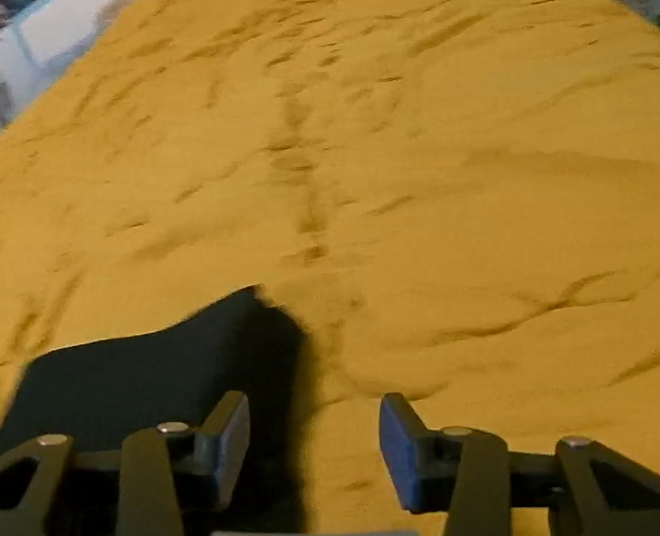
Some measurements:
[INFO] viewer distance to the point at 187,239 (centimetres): 48.8
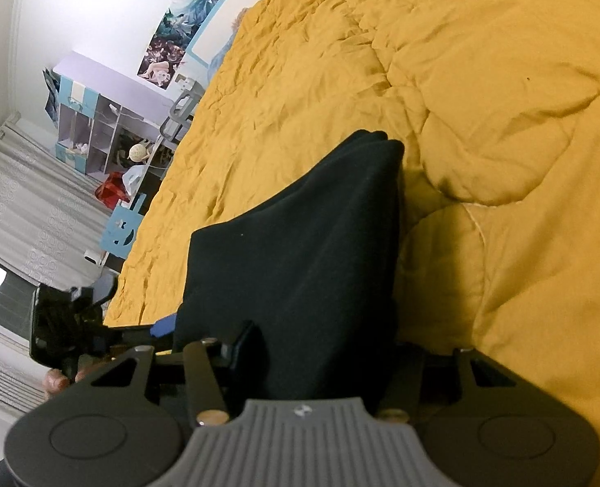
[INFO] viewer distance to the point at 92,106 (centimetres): 198.1
